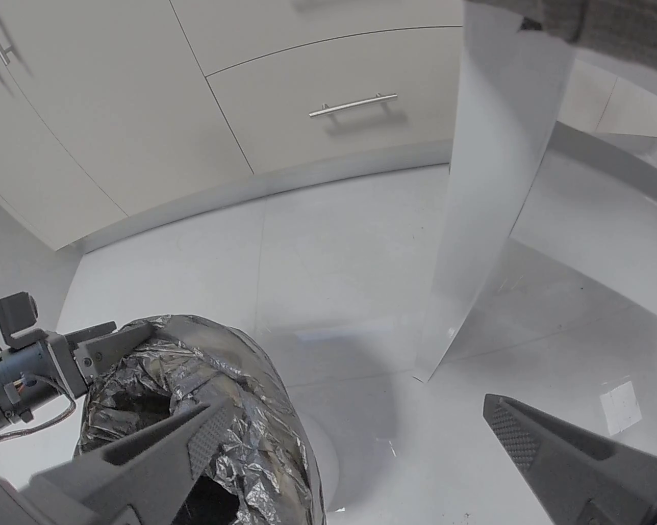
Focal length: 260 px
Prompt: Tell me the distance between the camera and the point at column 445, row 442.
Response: 31 cm

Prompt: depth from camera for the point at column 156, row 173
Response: 51 cm

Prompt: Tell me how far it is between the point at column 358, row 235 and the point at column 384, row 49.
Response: 34 cm

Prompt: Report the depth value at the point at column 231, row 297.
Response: 53 cm

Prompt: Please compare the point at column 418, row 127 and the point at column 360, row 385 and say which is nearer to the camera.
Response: the point at column 360, row 385

